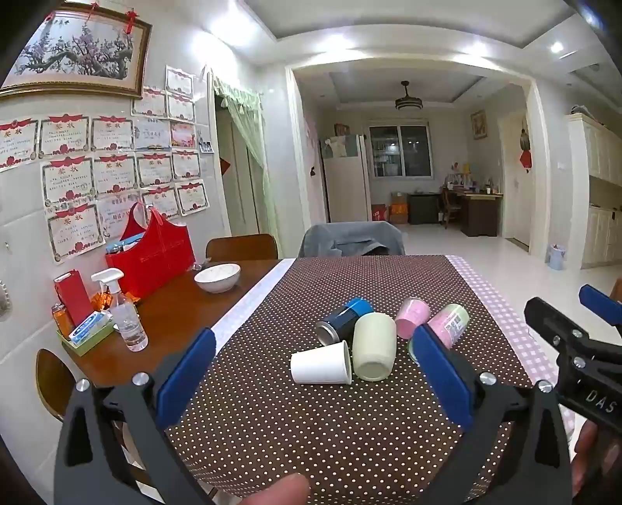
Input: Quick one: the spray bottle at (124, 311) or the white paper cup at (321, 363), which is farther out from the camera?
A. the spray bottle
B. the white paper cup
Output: A.
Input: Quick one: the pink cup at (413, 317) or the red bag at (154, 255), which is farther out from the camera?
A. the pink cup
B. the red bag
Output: B.
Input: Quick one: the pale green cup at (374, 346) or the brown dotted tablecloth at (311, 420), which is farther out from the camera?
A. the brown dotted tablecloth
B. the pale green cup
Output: B.
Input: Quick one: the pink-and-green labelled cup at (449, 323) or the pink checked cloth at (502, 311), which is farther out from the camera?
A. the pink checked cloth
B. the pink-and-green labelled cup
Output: A.
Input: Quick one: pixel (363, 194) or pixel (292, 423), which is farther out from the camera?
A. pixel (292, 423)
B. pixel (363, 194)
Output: B.
